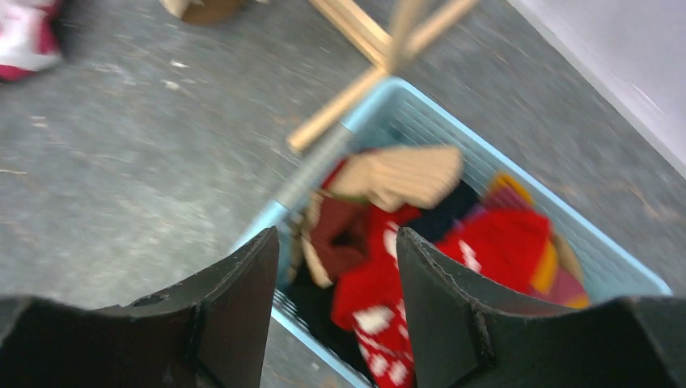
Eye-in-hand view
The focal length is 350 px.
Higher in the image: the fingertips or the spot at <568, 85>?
The spot at <568, 85>.
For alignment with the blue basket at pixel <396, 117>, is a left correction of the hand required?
No.
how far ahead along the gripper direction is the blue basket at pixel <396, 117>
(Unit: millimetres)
~187 mm.
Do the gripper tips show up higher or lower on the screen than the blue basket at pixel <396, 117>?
Lower.
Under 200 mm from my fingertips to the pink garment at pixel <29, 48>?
No.
